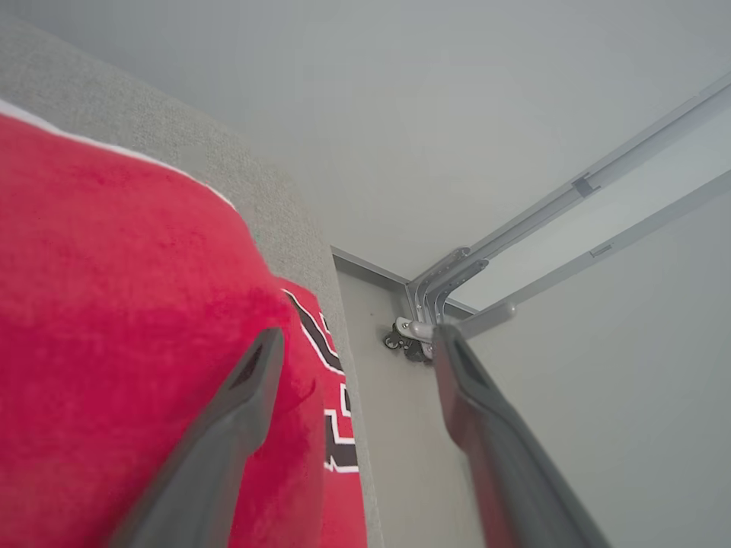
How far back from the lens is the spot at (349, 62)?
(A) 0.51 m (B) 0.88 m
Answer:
(A) 0.51 m
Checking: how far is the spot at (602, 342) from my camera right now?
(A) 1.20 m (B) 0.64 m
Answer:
(B) 0.64 m
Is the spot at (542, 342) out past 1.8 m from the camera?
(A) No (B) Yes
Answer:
(A) No
